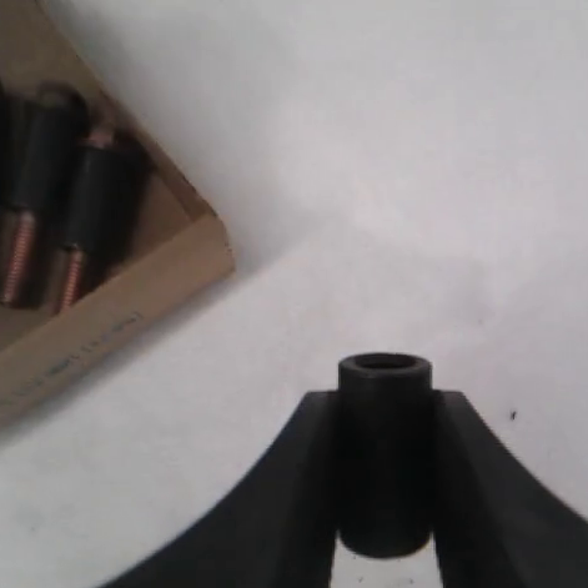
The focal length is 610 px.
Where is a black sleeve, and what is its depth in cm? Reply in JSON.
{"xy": [386, 487], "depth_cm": 10.5}
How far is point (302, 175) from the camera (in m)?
0.243
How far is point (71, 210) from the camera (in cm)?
20.9
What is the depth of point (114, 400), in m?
0.212
